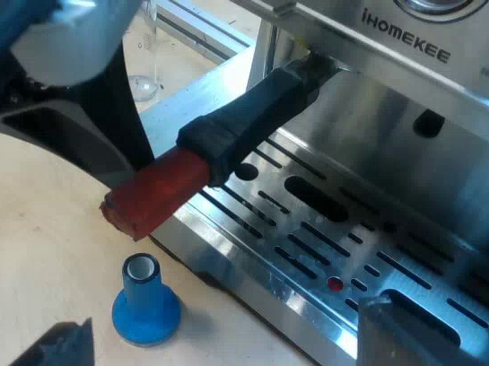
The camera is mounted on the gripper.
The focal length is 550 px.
Measured side to side, is the blue tamper larger than 20 mm? yep
I want the one farther from the camera, the espresso machine or the handle. Use a full sentence. Between the espresso machine and the handle, the more distant from the lens is the espresso machine.
